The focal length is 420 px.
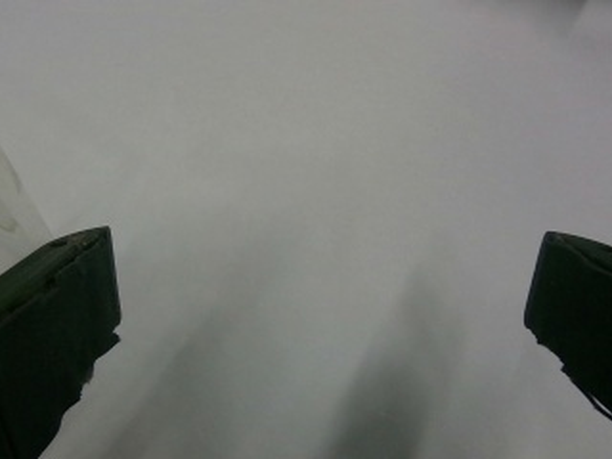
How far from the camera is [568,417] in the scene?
0.411 feet

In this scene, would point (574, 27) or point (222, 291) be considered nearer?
point (222, 291)

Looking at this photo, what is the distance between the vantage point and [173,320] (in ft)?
0.390

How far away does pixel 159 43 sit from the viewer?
189mm

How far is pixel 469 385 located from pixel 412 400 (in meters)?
0.019

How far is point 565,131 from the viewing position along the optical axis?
0.204 meters

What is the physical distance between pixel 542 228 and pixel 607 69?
0.460 feet

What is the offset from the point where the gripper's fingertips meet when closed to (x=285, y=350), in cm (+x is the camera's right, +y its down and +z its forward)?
(-0.9, 2.8, 0.6)

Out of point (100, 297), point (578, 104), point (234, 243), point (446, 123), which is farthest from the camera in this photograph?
point (578, 104)

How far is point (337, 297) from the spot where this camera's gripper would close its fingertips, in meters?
0.025

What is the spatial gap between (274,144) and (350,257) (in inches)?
2.22

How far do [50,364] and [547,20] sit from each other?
31.4cm

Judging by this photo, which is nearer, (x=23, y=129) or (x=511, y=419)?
(x=511, y=419)

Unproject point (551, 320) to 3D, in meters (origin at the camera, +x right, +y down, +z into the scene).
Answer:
(0.049, 0.018, 0.085)

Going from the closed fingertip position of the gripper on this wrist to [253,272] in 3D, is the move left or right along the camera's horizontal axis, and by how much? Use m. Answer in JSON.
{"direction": "left", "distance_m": 0.020}

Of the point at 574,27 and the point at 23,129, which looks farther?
the point at 574,27

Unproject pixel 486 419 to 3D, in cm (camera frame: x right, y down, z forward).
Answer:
(5.1, 5.4, 12.0)

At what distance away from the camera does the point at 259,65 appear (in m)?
0.192

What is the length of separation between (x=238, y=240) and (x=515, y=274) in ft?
0.324

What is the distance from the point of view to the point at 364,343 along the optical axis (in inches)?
4.97

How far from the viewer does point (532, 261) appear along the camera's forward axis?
157 mm

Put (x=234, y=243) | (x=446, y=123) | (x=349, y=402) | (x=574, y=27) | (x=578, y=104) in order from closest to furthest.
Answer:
(x=349, y=402) → (x=234, y=243) → (x=446, y=123) → (x=578, y=104) → (x=574, y=27)

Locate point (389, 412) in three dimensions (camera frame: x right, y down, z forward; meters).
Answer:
(0.023, 0.051, 0.116)

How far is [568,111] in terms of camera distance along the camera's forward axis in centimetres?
21.3

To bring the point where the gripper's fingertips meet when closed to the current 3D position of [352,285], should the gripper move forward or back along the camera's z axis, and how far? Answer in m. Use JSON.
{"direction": "forward", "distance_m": 0.022}

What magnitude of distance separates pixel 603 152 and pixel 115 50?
228 millimetres

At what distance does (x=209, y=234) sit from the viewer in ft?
0.450
